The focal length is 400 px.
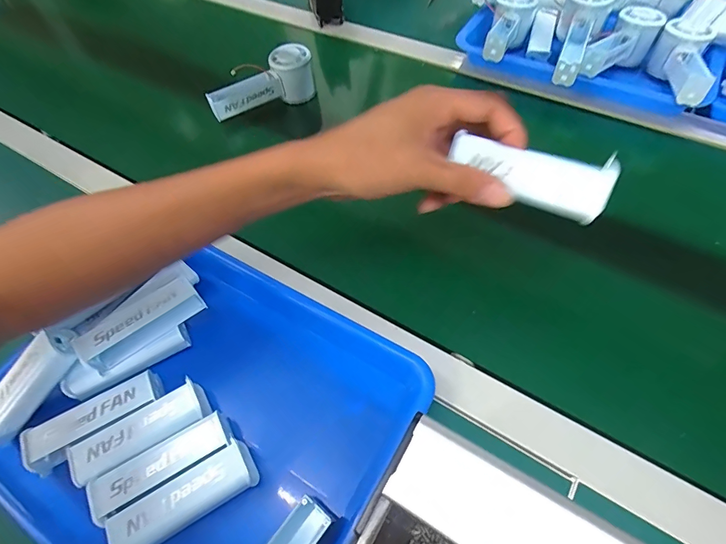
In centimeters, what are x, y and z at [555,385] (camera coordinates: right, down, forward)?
(24.3, 14.4, 50.9)

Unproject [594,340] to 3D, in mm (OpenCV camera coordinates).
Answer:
(288, 85, 501)

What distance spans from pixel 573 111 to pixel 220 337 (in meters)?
0.574

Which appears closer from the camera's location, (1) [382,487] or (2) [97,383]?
(1) [382,487]

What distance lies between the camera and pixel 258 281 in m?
0.383

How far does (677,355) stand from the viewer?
0.463m

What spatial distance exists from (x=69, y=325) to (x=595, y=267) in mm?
570

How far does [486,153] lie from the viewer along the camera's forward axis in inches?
10.82

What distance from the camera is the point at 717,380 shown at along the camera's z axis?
439 millimetres

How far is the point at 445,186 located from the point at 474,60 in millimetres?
419

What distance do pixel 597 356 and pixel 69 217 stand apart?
552 mm

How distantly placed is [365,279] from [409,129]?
0.238m

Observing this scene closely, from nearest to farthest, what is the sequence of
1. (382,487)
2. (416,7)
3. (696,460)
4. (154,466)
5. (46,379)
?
(382,487) → (154,466) → (46,379) → (696,460) → (416,7)

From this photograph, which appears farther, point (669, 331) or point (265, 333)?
point (669, 331)

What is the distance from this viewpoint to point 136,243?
0.264 metres

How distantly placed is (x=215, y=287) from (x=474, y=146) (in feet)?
0.882

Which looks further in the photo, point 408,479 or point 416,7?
point 416,7

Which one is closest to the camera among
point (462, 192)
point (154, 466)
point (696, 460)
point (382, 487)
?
point (382, 487)

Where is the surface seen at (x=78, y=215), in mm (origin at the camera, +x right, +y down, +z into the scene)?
(-178, -36, 251)

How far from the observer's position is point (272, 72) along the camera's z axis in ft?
1.756

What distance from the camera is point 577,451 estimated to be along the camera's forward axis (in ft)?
1.047

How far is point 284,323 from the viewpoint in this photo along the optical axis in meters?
0.378

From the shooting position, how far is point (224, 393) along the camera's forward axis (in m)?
0.373
